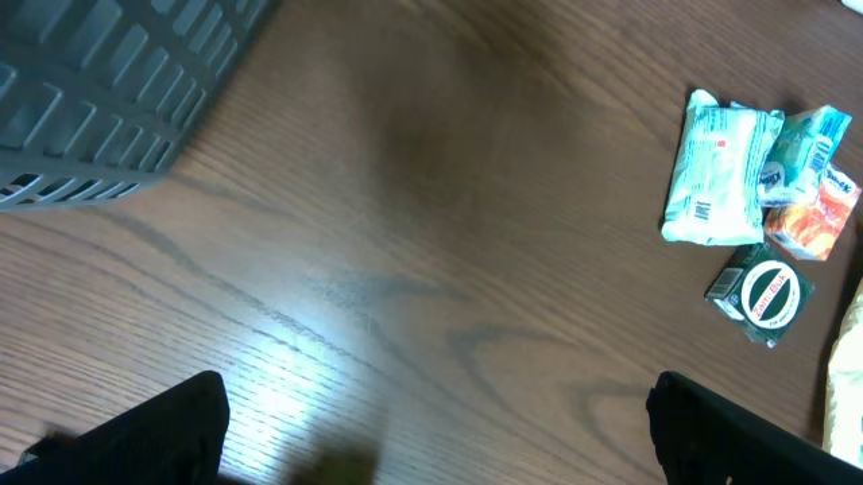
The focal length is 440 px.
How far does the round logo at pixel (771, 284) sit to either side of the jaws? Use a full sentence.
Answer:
The sideways correction needed to align the end effector with the round logo at pixel (771, 284) is 10.9 inches to the right.
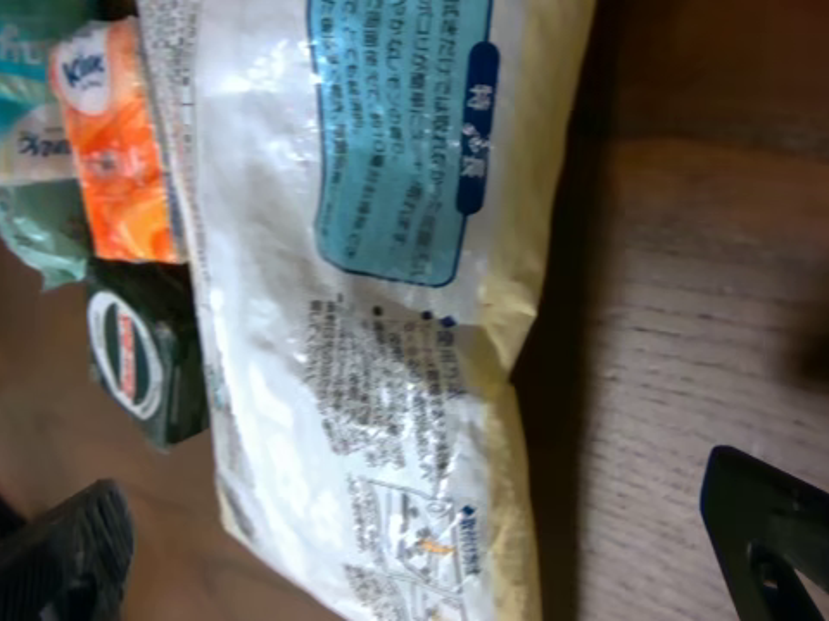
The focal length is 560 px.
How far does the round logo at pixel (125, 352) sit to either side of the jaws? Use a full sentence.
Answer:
The sideways correction needed to align the end effector with the round logo at pixel (125, 352) is 4.5 inches to the left.
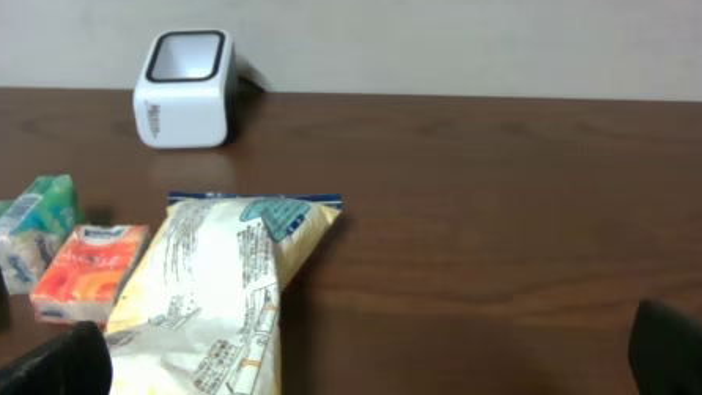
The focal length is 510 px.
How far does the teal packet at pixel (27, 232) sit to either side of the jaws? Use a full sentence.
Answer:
The sideways correction needed to align the end effector with the teal packet at pixel (27, 232) is 8.4 inches to the left.
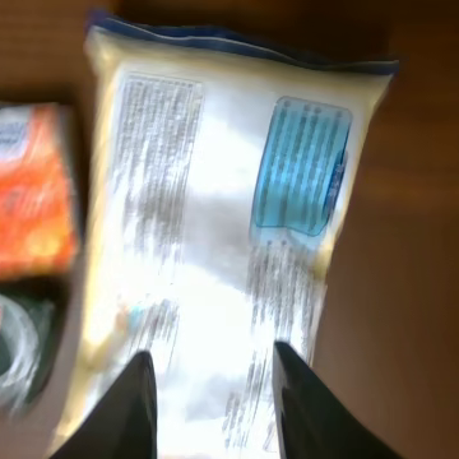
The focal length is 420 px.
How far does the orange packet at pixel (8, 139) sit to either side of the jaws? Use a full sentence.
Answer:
The sideways correction needed to align the end effector with the orange packet at pixel (8, 139) is 3.5 inches to the left.
